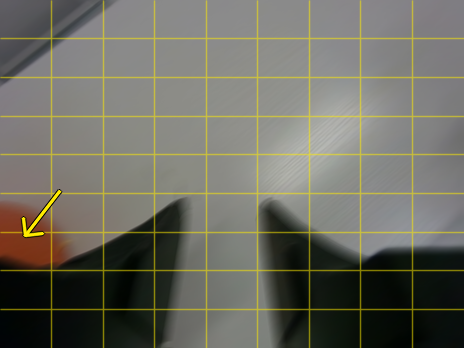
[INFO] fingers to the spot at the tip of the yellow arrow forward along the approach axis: 0.030 meters
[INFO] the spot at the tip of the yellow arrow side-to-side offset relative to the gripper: 0.166 meters left
